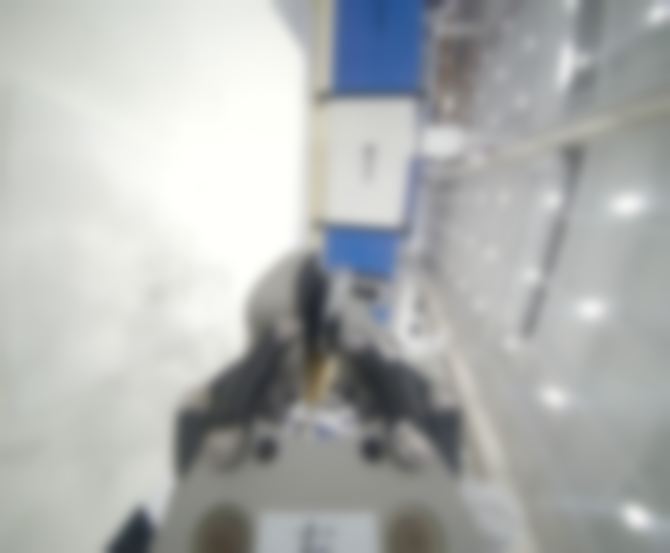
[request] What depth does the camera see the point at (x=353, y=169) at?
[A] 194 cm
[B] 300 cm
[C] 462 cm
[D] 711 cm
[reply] [B] 300 cm
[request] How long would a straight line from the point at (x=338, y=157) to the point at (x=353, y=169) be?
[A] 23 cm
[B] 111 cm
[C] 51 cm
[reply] [A] 23 cm
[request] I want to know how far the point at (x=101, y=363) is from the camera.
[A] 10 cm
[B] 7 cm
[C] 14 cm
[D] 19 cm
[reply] [D] 19 cm
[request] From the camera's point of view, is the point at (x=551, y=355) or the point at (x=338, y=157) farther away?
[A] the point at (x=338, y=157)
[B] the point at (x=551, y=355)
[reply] [B] the point at (x=551, y=355)
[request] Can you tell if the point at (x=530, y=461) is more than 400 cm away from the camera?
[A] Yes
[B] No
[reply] [A] Yes
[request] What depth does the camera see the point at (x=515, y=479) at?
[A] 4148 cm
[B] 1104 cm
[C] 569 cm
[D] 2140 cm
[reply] [C] 569 cm
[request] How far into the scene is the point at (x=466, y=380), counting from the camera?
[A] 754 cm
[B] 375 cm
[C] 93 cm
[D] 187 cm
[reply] [A] 754 cm
